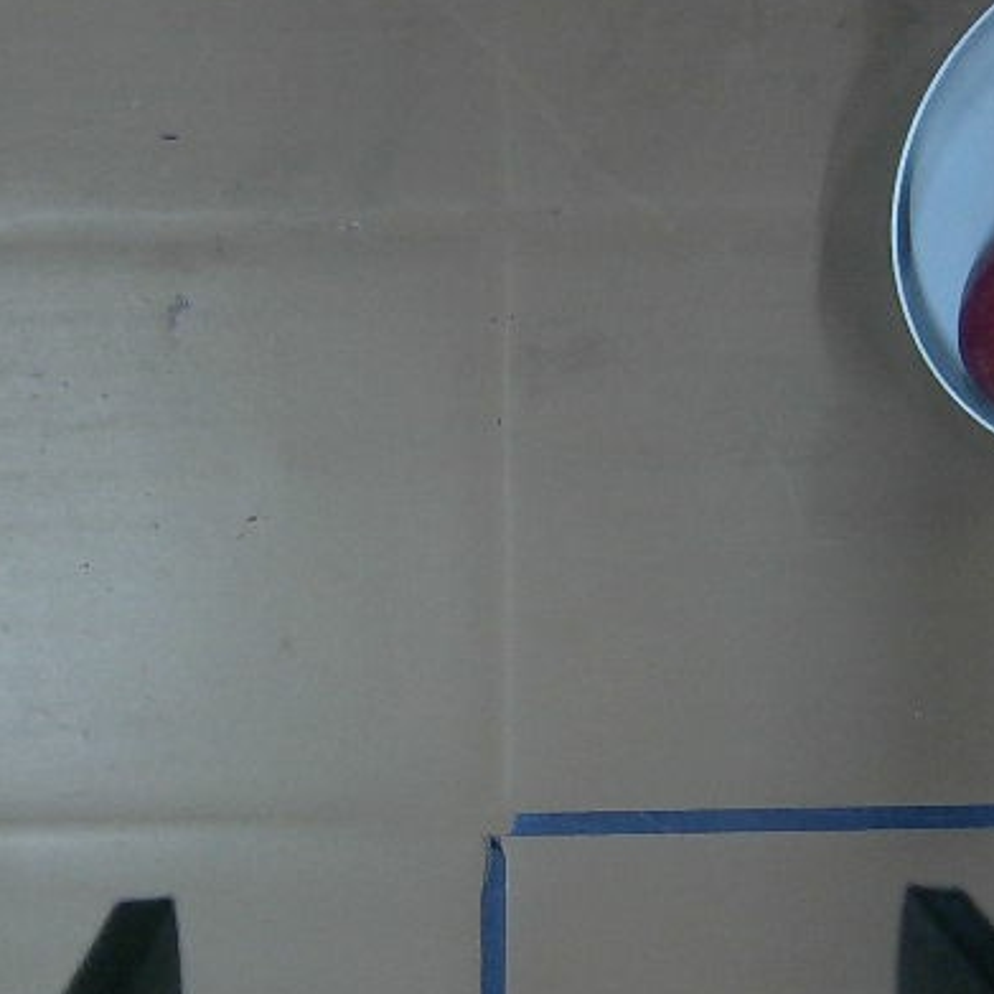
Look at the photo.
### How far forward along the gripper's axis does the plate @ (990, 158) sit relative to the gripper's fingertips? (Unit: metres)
0.269 metres

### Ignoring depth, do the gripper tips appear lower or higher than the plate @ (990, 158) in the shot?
lower

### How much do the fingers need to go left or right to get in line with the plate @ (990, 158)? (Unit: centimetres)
right 18.0 centimetres

